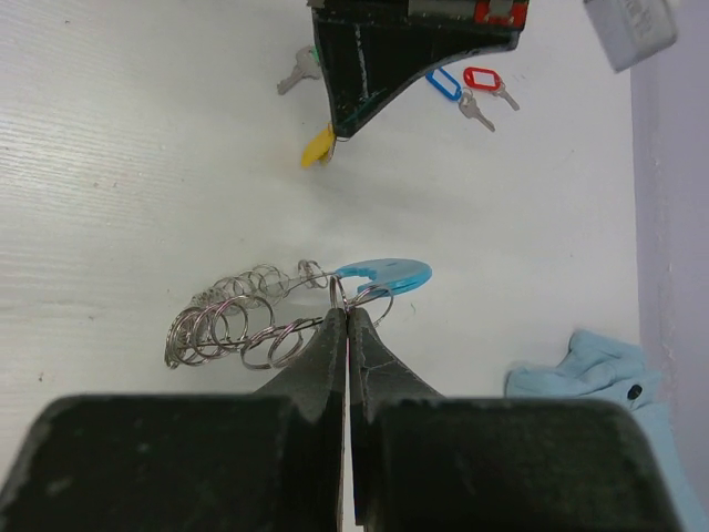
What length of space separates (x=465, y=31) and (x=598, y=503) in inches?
8.01

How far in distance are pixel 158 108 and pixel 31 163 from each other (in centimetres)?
8.1

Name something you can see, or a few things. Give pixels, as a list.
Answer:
- keyring (377, 274)

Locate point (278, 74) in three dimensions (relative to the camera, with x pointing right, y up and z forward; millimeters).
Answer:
(-57, 146, 327)

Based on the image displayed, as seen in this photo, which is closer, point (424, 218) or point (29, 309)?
point (29, 309)

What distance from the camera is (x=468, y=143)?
0.429m

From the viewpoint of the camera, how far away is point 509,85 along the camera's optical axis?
470mm

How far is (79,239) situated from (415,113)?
29.0cm

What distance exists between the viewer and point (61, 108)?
252mm

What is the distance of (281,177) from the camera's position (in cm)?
32.2

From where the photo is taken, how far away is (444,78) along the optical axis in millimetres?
417

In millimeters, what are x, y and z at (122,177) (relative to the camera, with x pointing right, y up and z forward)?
(-144, 56, 266)

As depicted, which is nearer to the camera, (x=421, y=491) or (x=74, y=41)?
(x=421, y=491)

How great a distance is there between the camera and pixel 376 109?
0.251 meters

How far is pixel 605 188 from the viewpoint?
0.556 meters

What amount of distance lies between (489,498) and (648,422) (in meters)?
0.556

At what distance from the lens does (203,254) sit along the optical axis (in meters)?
0.288

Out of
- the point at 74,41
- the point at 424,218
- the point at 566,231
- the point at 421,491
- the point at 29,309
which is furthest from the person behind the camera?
the point at 566,231
